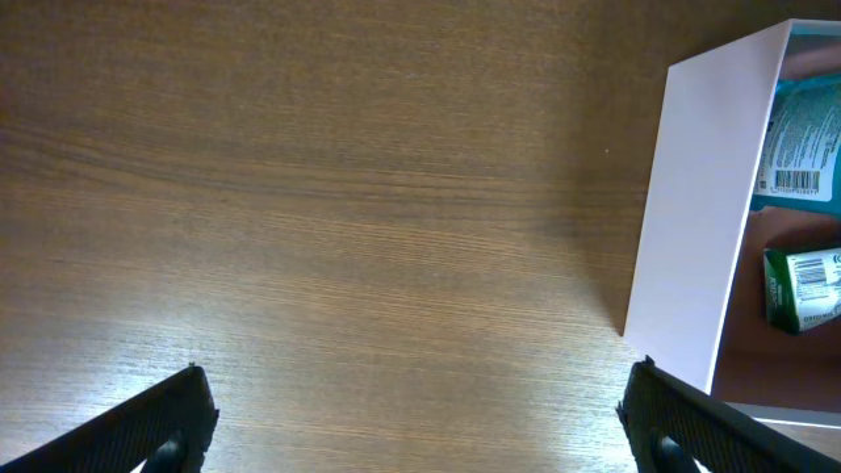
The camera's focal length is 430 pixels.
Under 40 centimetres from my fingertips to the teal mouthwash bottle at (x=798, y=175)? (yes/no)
Yes.
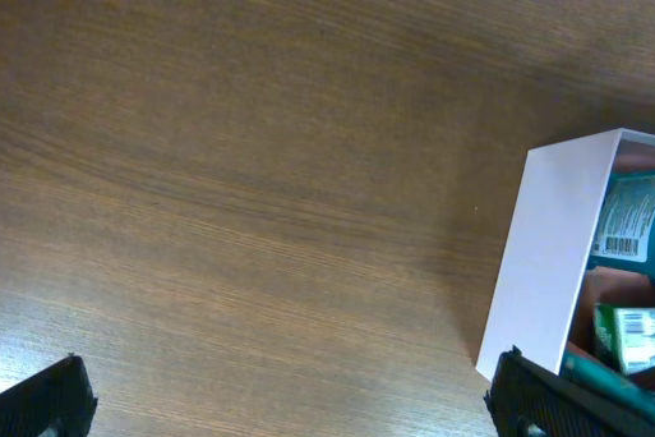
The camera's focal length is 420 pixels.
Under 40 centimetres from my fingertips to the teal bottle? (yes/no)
Yes.
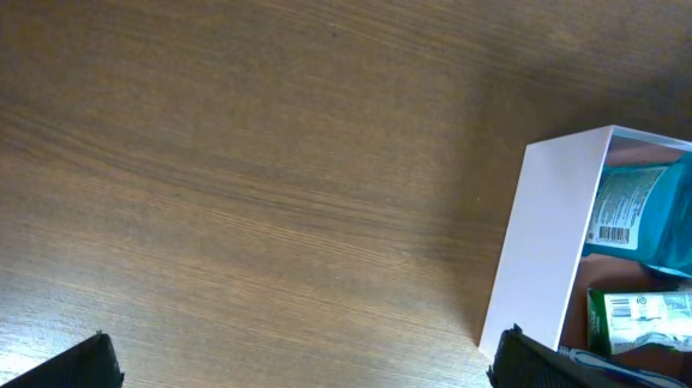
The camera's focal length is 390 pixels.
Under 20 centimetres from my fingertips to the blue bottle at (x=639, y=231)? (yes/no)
No.
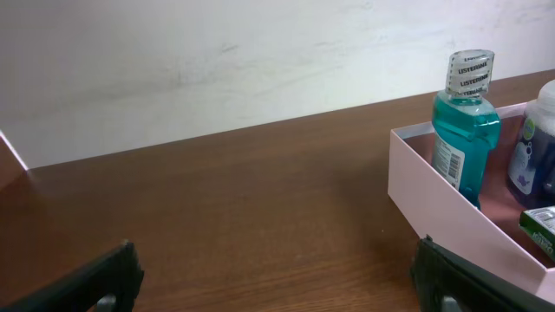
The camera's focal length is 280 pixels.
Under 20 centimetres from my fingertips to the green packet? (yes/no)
No.
